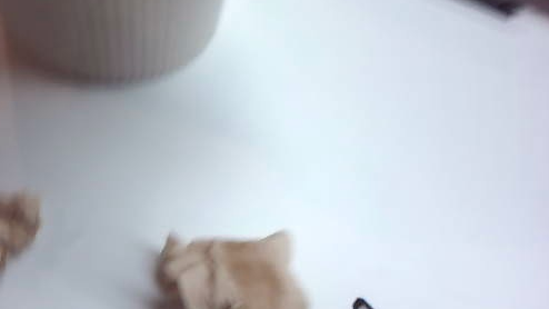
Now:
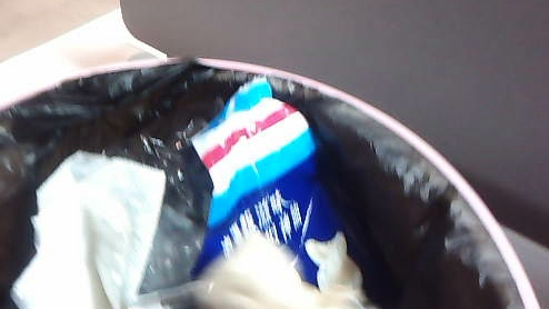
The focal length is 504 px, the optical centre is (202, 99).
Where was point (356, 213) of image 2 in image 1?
out of view
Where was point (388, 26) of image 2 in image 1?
out of view
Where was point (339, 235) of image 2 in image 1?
out of view
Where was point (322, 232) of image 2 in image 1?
out of view
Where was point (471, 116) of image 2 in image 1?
out of view
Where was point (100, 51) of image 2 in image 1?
out of view
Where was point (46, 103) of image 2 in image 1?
out of view
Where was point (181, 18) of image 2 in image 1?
out of view
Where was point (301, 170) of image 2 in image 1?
out of view
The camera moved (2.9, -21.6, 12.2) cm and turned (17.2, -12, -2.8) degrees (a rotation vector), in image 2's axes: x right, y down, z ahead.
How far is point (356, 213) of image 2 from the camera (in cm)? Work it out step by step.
Same point in image 1: out of view, so can't triangulate
Depth ≈ 22.8 cm
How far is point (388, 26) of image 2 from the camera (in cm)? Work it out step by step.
Same point in image 1: out of view, so can't triangulate
Depth ≈ 46.1 cm
